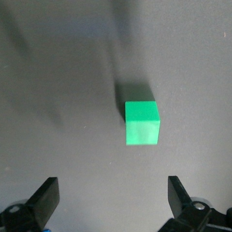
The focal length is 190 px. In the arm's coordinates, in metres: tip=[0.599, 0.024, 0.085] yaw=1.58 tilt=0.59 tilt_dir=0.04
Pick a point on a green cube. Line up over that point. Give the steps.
Green cube: pixel (140, 122)
Going straight down, the gripper lands at: (115, 123)
Gap right in the image ~ 0.027 m
Gap up in the image ~ 0.028 m
Image right, in the arm's axes = (cos(yaw), sin(yaw)) = (cos(1.58), sin(1.58)) = (-0.009, 1.000)
Image up, in the arm's axes = (-sin(yaw), cos(yaw)) = (-1.000, -0.009)
Move = gap right * image right + gap up * image up = 0.027 * (-0.009, 1.000) + 0.028 * (-1.000, -0.009) = (-0.028, 0.027) m
Target = tip + move = (0.599, 0.024) + (-0.028, 0.027) = (0.571, 0.051) m
Distance to move = sqrt((-0.028)**2 + 0.027**2) = 0.039 m
Lined up before the move (within 0.02 m)? 0.039 >= 0.02, so no
